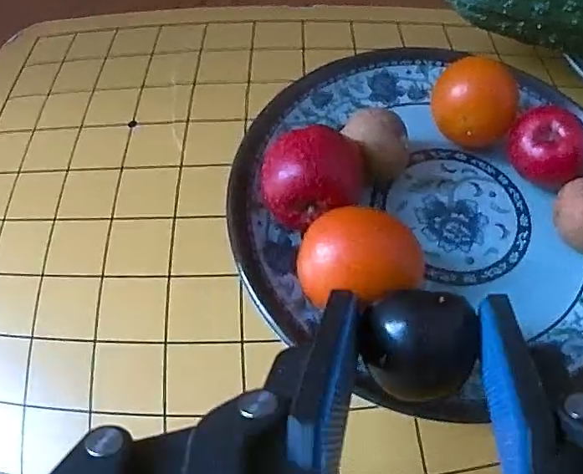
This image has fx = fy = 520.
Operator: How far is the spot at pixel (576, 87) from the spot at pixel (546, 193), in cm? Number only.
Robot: 7.9
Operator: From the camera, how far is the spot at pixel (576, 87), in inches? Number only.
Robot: 8.2
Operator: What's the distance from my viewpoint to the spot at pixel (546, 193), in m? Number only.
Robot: 0.171
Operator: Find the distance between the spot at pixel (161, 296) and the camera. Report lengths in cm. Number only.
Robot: 16.0
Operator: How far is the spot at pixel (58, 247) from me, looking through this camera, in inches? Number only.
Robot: 6.7
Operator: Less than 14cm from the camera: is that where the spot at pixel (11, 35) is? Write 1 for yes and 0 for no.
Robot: 0
